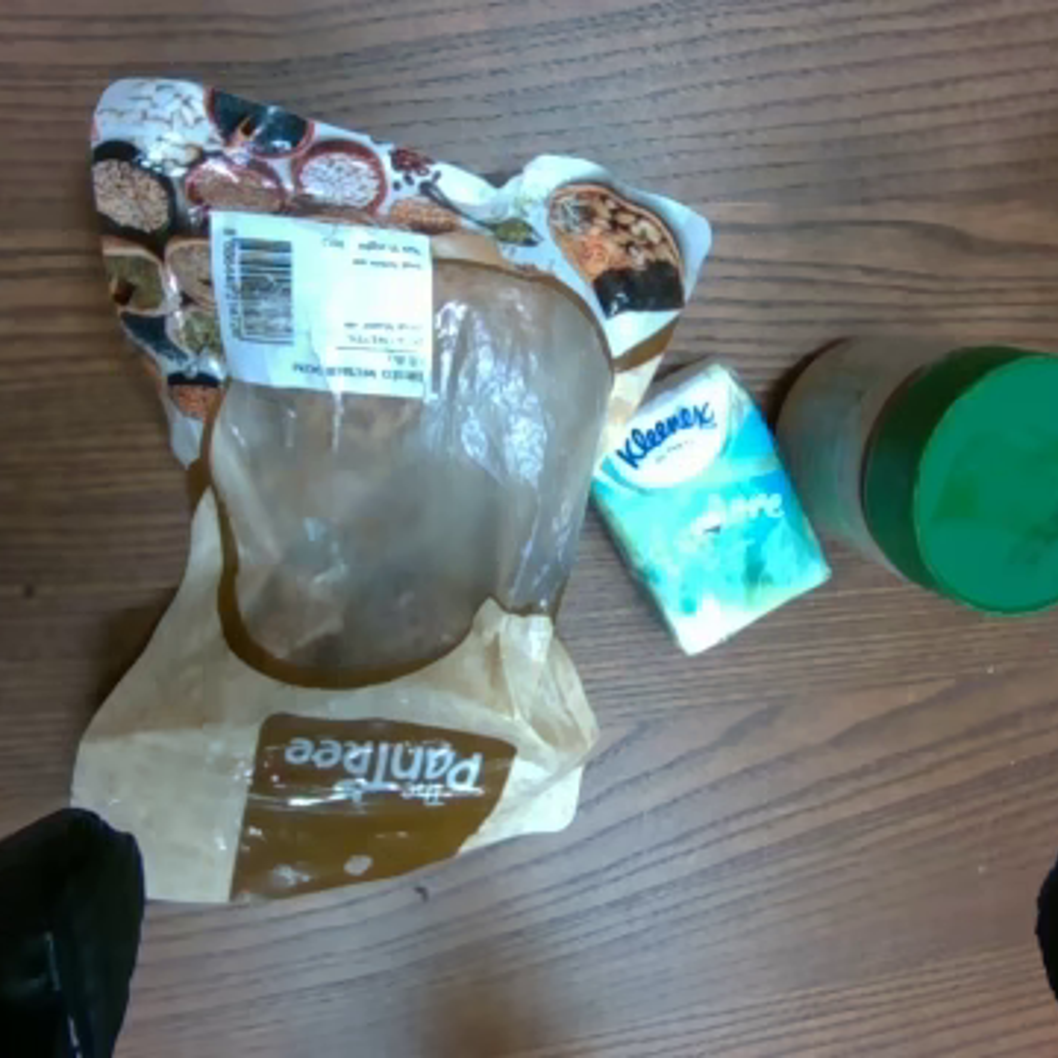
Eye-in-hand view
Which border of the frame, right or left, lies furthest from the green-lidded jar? left
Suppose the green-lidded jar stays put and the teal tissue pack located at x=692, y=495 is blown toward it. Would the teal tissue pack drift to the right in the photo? yes
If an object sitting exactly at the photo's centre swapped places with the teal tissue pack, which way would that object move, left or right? right
